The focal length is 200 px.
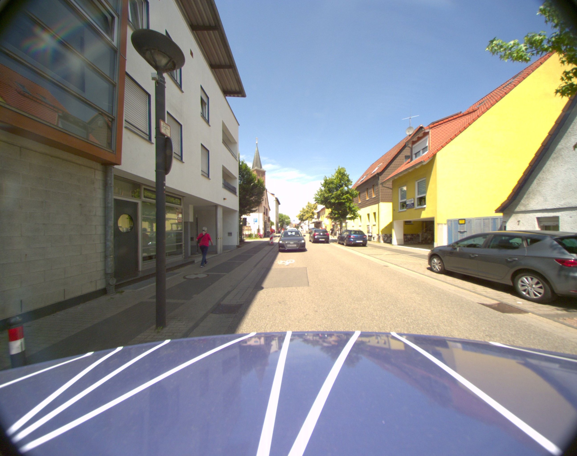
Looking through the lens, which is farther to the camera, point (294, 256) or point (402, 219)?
point (402, 219)

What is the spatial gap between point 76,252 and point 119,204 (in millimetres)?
2194

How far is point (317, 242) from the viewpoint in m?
22.6

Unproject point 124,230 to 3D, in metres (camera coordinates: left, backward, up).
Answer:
(5.09, -6.26, -0.01)

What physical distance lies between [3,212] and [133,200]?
11.7 feet

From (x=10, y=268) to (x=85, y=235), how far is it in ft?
4.00

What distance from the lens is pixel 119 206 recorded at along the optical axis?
580 centimetres

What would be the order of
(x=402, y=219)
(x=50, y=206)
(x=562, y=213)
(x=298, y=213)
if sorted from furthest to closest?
(x=298, y=213)
(x=402, y=219)
(x=562, y=213)
(x=50, y=206)

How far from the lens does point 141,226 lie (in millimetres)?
6943

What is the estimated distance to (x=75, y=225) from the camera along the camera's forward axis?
4012mm

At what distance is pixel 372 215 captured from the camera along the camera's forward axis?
22.3m

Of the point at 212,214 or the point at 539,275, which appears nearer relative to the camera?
the point at 539,275

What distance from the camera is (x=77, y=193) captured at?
4.06 m

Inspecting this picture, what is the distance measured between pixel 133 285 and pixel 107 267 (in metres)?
1.27

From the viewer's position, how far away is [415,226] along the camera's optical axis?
20111mm

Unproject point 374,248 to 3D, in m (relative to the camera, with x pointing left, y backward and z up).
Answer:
(-6.62, -15.70, -1.42)

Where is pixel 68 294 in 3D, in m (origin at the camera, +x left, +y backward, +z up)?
(4.25, -3.90, -1.23)

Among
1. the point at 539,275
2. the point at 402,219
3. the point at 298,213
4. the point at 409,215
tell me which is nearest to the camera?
the point at 539,275

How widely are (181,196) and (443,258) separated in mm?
9700

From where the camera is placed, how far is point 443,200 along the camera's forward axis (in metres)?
12.1

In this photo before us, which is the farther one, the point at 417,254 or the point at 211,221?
the point at 211,221

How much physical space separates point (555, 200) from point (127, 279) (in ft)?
46.8

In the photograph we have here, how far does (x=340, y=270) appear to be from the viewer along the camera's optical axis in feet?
25.5
